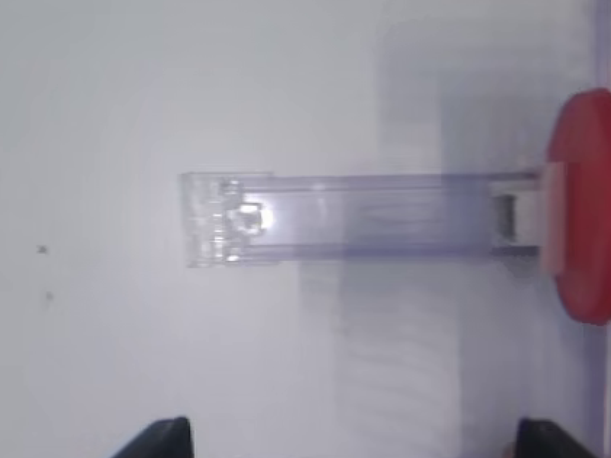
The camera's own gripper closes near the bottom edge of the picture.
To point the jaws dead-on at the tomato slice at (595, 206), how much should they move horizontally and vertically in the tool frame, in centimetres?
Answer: 7.8 centimeters to the right, 1.0 centimeters up
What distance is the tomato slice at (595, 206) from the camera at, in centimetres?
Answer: 22.5 centimeters
